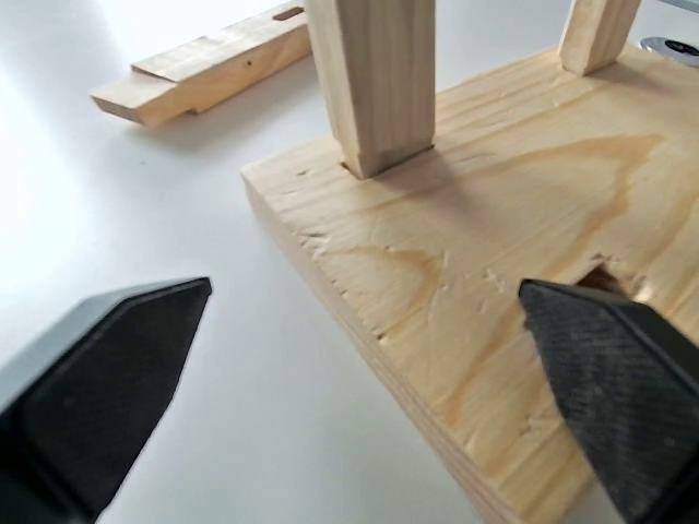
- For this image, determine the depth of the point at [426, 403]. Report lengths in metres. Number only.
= 0.073
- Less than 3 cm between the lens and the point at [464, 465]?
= No
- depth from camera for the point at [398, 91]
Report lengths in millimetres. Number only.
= 118
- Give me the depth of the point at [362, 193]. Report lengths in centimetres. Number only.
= 11.9
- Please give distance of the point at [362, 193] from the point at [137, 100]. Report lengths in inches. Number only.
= 5.5
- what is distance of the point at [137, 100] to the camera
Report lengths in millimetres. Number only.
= 171
